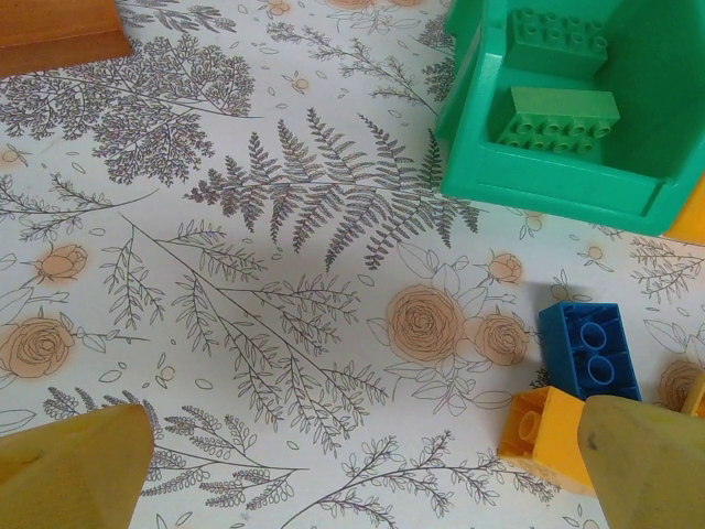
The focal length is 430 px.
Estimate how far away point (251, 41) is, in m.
0.267
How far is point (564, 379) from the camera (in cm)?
19.8
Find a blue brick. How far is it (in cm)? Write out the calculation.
Position in the image: (589, 353)
Edge pixels: (544, 364), (626, 344)
Span in the image = sqrt((626 - 544)^2 + (364 - 344)^2) = 84 px
True span: about 3.8 cm
Depth = focal length * true span / span in the image = 430 * 3.8 / 84 = 19.5 cm
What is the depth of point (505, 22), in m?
0.188
